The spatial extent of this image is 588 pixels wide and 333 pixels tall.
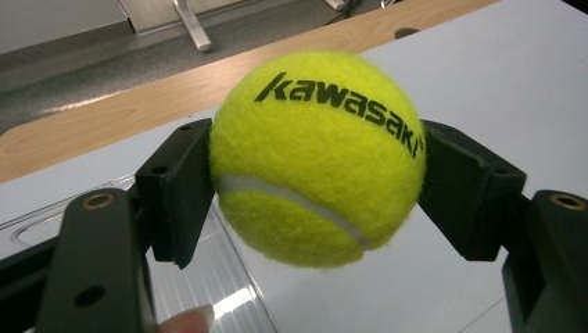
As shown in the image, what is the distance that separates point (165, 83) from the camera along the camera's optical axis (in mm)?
390

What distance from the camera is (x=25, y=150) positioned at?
330 mm

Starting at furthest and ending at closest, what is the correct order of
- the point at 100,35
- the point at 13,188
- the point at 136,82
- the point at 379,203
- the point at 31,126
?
the point at 100,35 > the point at 136,82 > the point at 31,126 > the point at 13,188 > the point at 379,203

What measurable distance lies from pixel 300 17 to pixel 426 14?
1.333m

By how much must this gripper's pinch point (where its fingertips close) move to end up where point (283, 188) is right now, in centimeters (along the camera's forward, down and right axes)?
(-2.8, 1.0, -0.7)

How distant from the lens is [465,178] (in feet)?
0.272

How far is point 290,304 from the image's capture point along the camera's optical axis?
222 mm

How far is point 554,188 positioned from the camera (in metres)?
0.289

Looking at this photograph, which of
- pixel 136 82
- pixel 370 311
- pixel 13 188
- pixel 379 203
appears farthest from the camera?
pixel 136 82

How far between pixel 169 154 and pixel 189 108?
305mm

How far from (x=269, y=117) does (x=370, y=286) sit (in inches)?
7.72

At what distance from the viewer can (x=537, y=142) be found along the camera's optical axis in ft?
1.051

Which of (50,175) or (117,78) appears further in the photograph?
(117,78)

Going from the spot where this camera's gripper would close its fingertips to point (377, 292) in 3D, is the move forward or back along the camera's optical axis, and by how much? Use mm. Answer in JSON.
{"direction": "forward", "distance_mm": 122}

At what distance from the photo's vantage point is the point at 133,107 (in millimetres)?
368

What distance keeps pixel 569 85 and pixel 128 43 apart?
1.682 metres

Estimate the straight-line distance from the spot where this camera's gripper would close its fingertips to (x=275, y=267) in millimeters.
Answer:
156

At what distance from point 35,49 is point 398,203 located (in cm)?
192.2

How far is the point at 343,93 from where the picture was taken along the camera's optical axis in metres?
0.081

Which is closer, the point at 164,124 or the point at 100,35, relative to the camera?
the point at 164,124

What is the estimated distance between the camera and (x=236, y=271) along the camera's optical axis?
0.234 m

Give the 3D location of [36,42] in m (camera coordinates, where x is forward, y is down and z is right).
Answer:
(1.410, -0.587, -1.214)

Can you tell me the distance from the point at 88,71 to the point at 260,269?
5.043ft

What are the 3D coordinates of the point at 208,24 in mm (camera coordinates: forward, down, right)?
(1598, -760, -455)

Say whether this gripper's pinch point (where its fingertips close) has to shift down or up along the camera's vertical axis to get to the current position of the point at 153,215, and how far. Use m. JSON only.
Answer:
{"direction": "down", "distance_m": 0.017}

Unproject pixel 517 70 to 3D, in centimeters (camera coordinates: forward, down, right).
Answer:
(38.7, -12.5, 29.0)

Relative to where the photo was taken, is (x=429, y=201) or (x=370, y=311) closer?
(x=429, y=201)
